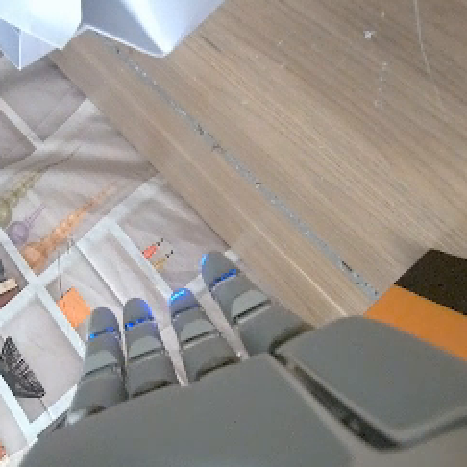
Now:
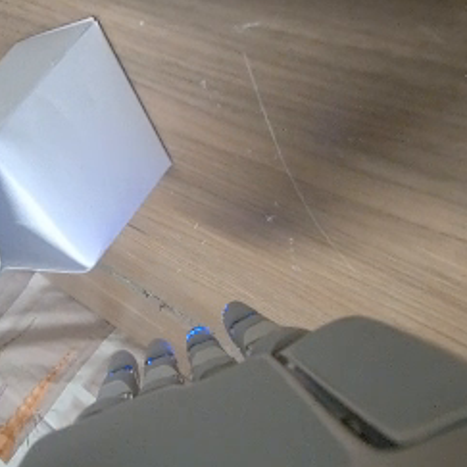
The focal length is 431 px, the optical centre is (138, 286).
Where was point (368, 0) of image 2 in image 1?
out of view
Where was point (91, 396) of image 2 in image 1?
[123, 233]
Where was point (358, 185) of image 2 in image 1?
out of view
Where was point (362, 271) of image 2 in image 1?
[451, 111]
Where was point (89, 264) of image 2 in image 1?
[165, 49]
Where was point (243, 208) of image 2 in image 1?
[341, 19]
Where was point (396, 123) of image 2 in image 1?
out of view
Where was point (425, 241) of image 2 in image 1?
out of view
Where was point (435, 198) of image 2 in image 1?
out of view
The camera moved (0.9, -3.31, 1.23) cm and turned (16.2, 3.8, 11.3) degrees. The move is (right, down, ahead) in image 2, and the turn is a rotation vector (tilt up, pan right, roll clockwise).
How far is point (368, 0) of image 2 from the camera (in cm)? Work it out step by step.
Match in image 1: out of view, so can't triangulate
Depth by eye ~ 11.8 cm
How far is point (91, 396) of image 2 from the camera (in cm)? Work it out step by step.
Match in image 1: (123, 233)
Lens distortion: small, but non-square pixels can throw off triangulation
Depth by eye ~ 70.1 cm
